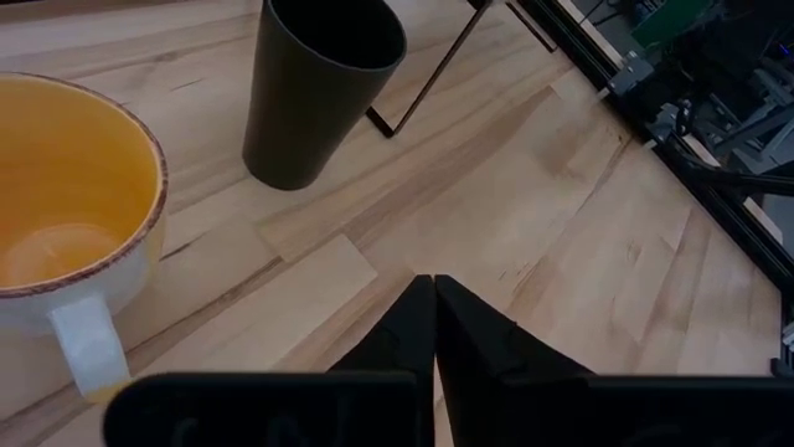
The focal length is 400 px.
If the robot finishes with the black cup and moves on to the handle, is its sideways motion in the image to the left or right?
Left
Suppose the handle and the black cup swapped spots. In the image, which side of the handle would the black cup then be on: left or right?
Left
Does the black cup fail to be farther from the camera than the handle?
No
